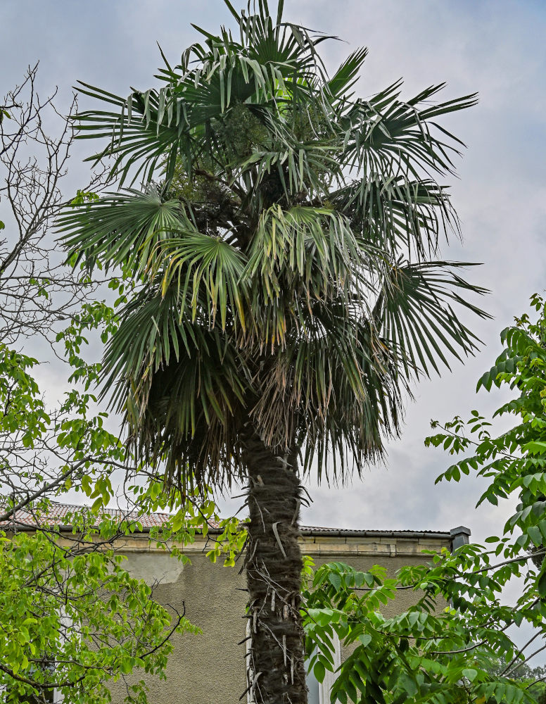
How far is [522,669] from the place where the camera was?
5926 millimetres

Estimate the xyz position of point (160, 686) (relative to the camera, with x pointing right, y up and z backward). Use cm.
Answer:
(-149, -441, -955)

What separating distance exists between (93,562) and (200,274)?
2.66 meters

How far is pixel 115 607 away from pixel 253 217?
368 centimetres

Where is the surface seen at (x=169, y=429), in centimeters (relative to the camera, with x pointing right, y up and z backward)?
(-86, -64, -596)

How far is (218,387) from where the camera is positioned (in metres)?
5.70

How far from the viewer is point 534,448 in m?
4.27

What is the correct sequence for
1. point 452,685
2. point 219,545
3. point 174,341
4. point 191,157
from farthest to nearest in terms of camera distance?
point 219,545
point 191,157
point 174,341
point 452,685

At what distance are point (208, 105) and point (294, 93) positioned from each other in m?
0.73

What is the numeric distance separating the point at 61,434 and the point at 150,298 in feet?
4.77

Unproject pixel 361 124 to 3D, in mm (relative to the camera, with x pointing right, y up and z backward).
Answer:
(783, 2012, -6418)

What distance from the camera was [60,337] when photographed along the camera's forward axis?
6.94 metres

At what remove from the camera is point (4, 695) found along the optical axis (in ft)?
21.5

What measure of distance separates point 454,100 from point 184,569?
23.3 feet

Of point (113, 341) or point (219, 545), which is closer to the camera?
point (113, 341)

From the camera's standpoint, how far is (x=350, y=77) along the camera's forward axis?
6.70 meters

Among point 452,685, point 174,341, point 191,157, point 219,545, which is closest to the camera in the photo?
point 452,685

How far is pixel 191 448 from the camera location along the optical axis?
244 inches

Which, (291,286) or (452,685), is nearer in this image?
(452,685)

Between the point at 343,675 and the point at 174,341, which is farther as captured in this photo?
the point at 174,341

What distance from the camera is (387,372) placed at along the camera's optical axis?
621 centimetres

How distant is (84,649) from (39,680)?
17.2 inches

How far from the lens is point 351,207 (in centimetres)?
667
